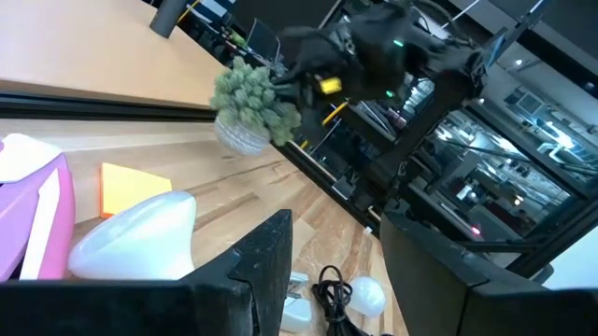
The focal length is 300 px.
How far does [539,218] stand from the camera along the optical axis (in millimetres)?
3016

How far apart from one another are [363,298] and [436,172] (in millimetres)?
824

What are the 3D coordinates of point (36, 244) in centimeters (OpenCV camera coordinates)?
(-17.5, 4.8, 19.9)

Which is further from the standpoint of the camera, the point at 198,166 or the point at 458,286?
the point at 198,166

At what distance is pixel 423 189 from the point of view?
1083 millimetres

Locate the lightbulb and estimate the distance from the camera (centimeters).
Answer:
(367, 297), 41.7 centimeters

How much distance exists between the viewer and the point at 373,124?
106.3 cm

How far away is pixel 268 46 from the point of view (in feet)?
9.269

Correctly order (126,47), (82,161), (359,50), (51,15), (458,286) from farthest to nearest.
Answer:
1. (126,47)
2. (51,15)
3. (359,50)
4. (82,161)
5. (458,286)

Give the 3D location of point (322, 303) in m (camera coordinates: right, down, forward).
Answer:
(0.027, 0.168, 0.383)

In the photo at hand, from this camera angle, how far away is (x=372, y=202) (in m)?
0.768

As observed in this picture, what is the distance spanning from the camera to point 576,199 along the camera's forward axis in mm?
2866

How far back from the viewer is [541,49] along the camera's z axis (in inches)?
111.57

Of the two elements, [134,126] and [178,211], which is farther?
[134,126]

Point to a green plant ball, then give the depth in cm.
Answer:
(249, 103), 48.2 cm

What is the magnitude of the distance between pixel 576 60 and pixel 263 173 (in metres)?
3.317

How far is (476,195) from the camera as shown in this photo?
3.233 metres

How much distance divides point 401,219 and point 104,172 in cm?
33.1

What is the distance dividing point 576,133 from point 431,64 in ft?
11.732
